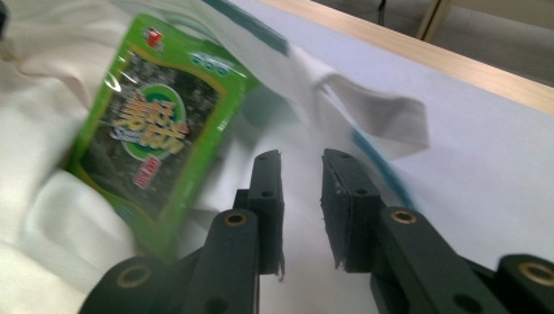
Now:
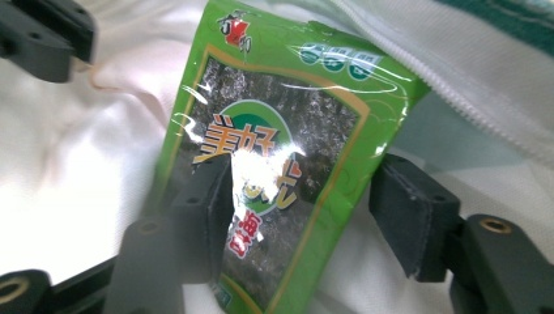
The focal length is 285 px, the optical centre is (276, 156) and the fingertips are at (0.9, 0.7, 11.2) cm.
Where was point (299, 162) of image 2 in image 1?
[187, 124]
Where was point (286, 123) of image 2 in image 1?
[181, 99]
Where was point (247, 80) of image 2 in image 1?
[158, 71]
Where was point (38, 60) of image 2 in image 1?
out of view
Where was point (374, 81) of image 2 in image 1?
[230, 77]
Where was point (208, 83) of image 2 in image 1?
[130, 72]
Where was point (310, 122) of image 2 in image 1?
[195, 98]
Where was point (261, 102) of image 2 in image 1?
[167, 86]
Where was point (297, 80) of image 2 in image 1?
[189, 73]
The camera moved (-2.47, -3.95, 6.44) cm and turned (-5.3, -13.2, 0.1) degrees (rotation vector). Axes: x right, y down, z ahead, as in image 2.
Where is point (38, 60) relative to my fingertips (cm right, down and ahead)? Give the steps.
In image 1: out of view, so can't triangulate
Depth by eye ~ 11.3 cm
Right of the camera = (x - centre x) * depth / focal length = (38 - 276) * 11.3 / 285 = -9.4 cm
Down from the camera = (y - centre y) * depth / focal length = (60 - 156) * 11.3 / 285 = -3.8 cm
Offset = (right, down, depth) - fingertips = (-9.4, -3.8, 11.3) - (0.9, 0.7, 11.2) = (-10.3, -4.5, 0.1) cm
Between the fingers? no
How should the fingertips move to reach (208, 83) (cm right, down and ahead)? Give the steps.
In image 1: (130, 72)
Lens distortion: small
Corrected for the turn = (130, 72) rotated by (5.3, 13.2, -0.1) degrees = (202, 51)
Shift in y = 51 - 83 = -32 px
Pixels from centre = 51 - 156 = -105 px
Depth = (focal length * move down - pixels from centre * move ahead) / shift = (285 * (-3.95) - (-105) * 6.44) / (-32) = (-1125.75 - (-676.2)) / (-32) = -449.55 / (-32) = 14.0 cm
Right of the camera = (x - centre x) * depth / focal length = (208 - 276) * 14.0 / 285 = -3.3 cm
Down from the camera = (y - centre y) * depth / focal length = (83 - 156) * 14.0 / 285 = -3.6 cm
Offset = (right, down, depth) - fingertips = (-3.3, -3.6, 14.0) - (0.9, 0.7, 11.2) = (-4.2, -4.3, 2.8) cm
Between the fingers? no
